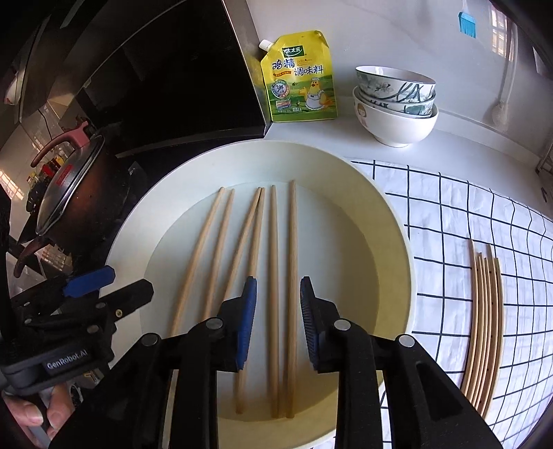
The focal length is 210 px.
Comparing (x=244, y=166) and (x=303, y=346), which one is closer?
(x=303, y=346)

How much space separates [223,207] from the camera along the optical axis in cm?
24.9

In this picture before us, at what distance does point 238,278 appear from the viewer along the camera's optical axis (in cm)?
20.0

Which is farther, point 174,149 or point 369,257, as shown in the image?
point 174,149

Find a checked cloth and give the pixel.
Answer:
(466, 207)

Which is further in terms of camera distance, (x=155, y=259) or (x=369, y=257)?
(x=155, y=259)

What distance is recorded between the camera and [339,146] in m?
0.304

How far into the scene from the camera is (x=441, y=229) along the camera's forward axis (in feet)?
0.647

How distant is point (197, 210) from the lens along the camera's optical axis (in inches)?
10.11

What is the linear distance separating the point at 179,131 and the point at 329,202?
1.262ft

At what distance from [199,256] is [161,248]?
0.066 m

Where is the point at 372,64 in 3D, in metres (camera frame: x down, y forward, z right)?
(-0.291, 0.246, 0.160)

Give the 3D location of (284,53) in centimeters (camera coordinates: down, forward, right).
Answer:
(-31.5, 26.7, 1.2)

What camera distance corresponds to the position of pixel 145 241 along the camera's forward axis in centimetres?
22.9

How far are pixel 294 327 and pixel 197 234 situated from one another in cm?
15.2

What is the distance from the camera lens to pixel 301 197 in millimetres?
229

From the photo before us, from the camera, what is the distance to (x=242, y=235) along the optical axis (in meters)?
0.218

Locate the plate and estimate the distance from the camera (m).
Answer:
(310, 159), 0.200 m

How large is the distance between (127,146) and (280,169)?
1.814 feet
